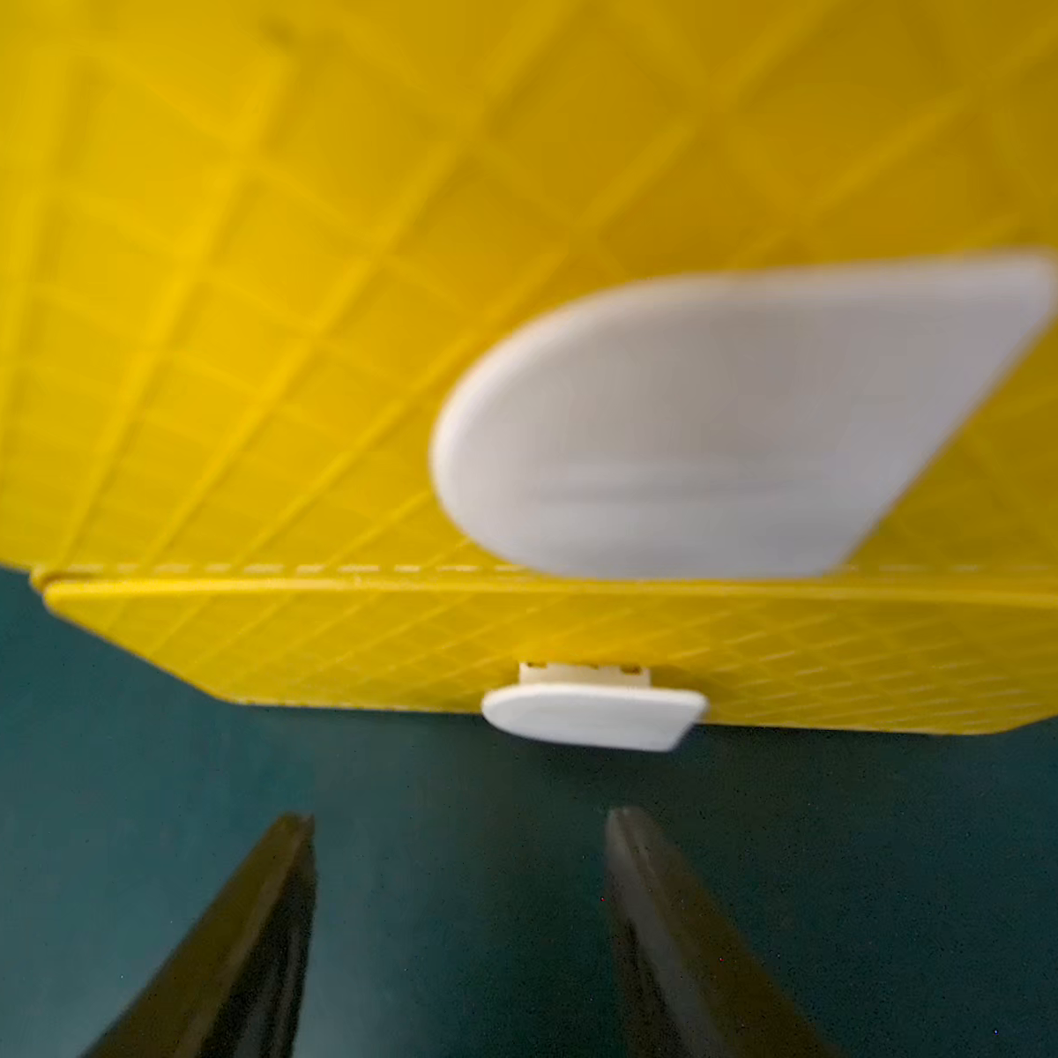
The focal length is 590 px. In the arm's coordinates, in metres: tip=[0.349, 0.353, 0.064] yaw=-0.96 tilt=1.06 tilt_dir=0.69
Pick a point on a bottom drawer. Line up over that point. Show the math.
Bottom drawer: pixel (360, 642)
Going straight down, the gripper lands at: (471, 881)
Offset right in the picture ~ -0.014 m
Offset up in the picture ~ 0.029 m
Picture right, in the arm's axes = (cos(yaw), sin(yaw)) = (cos(-0.96), sin(-0.96)) = (0.574, -0.819)
Picture up, in the arm's axes = (-sin(yaw), cos(yaw)) = (0.819, 0.574)
Move = offset right * picture right + offset up * picture up = -0.014 * (0.574, -0.819) + 0.029 * (0.819, 0.574) = (0.016, 0.028) m
Goal = tip + move = (0.349, 0.353) + (0.016, 0.028) = (0.365, 0.381) m
Length of the move = sqrt(0.016**2 + 0.028**2) = 0.032 m
Lined up before the move (within 0.02 m)? 0.032 >= 0.02, so no
